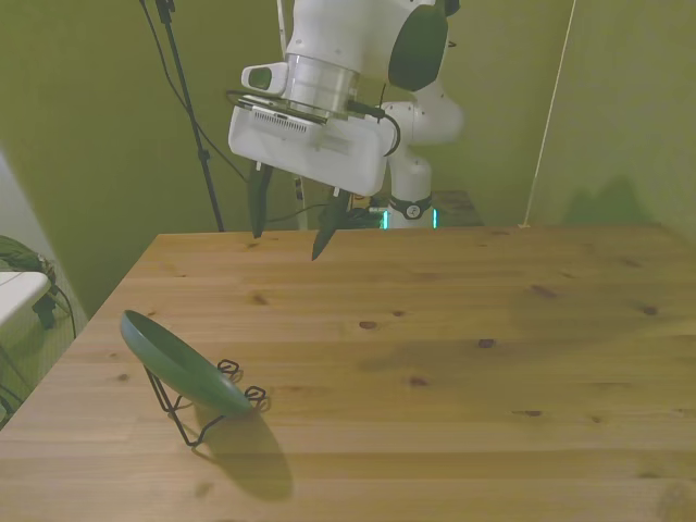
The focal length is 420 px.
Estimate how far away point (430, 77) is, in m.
0.52
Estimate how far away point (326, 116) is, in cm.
46.7
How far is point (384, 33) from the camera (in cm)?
48.8
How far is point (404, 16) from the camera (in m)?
0.48
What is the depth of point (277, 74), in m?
0.45
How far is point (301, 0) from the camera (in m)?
0.42
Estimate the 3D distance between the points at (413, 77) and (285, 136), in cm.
17.1
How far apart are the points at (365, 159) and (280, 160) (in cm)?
10.7
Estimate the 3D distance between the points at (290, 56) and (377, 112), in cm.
10.8
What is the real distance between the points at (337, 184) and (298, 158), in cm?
5.6
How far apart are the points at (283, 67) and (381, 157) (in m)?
0.14
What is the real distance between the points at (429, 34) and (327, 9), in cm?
13.0
